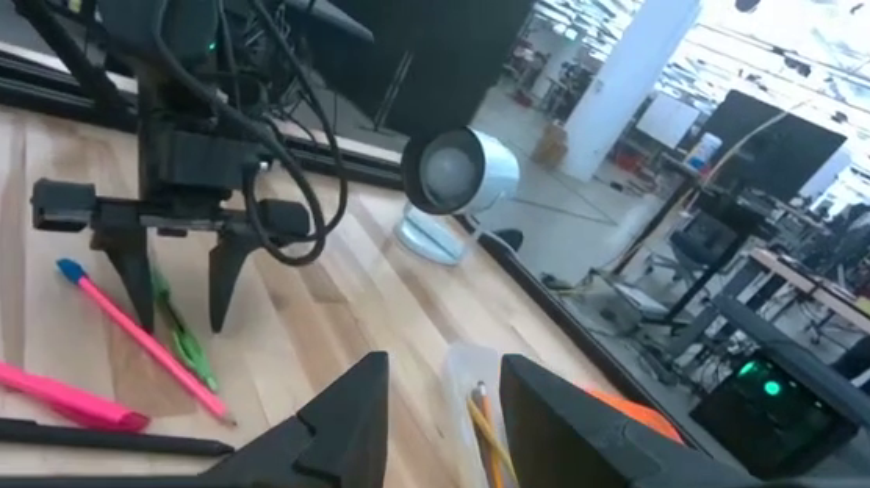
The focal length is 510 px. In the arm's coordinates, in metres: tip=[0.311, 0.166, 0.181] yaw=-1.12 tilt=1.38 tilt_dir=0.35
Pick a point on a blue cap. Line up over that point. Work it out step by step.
Blue cap: at (69, 272)
Where the gripper would land: below the picture
Offset right in the picture ~ -0.167 m
Offset up in the picture ~ 0.223 m
Picture right, in the arm's axes = (cos(yaw), sin(yaw)) = (cos(-1.12), sin(-1.12)) = (0.436, -0.900)
Picture up, in the arm's axes = (-sin(yaw), cos(yaw)) = (0.900, 0.436)
Move = offset right * picture right + offset up * picture up = -0.167 * (0.436, -0.900) + 0.223 * (0.900, 0.436) = (0.128, 0.248) m
Goal = tip + move = (0.311, 0.166) + (0.128, 0.248) = (0.439, 0.414) m
Distance to move = sqrt(0.128**2 + 0.248**2) = 0.279 m
Lined up already (within 0.02 m)? 0.279 >= 0.02, so no
